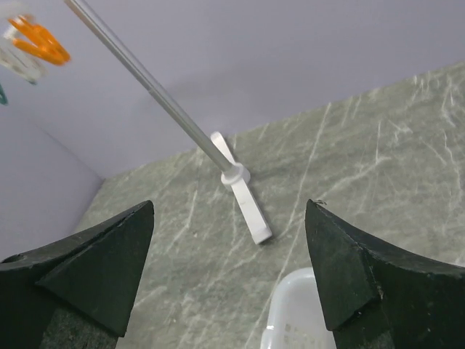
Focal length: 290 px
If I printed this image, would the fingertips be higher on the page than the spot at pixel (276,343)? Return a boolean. True.
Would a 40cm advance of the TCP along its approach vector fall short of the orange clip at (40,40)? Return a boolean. False
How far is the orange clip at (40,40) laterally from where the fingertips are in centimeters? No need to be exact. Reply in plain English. Roughly 28cm to the left for the orange clip at (40,40).
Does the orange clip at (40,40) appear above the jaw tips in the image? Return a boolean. True.
